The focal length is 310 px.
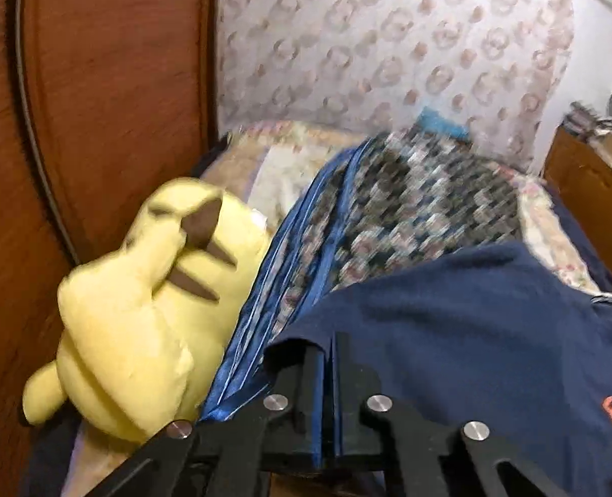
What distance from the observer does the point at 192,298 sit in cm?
33.1

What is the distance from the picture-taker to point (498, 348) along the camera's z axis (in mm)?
118

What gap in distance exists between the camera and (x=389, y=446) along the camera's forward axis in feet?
0.186

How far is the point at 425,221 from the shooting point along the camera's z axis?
0.177 metres

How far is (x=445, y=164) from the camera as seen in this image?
0.706 ft

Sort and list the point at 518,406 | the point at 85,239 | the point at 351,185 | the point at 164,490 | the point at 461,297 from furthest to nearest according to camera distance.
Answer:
the point at 85,239
the point at 351,185
the point at 461,297
the point at 518,406
the point at 164,490

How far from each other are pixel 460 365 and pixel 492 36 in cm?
196.6

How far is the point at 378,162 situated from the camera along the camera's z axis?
0.206 metres

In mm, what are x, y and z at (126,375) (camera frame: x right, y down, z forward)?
(-166, 111, 231)

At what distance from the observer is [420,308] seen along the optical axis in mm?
126

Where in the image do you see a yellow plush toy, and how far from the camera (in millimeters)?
(134,321), 255 millimeters

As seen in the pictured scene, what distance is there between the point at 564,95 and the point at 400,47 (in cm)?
112.9

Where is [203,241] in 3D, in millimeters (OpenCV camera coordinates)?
(-123, -9, 357)

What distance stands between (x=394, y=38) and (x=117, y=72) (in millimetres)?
1494

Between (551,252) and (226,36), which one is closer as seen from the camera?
(551,252)

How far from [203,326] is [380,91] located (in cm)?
170.8

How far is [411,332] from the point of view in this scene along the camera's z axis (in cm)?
12.1

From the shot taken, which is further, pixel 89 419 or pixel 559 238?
pixel 559 238
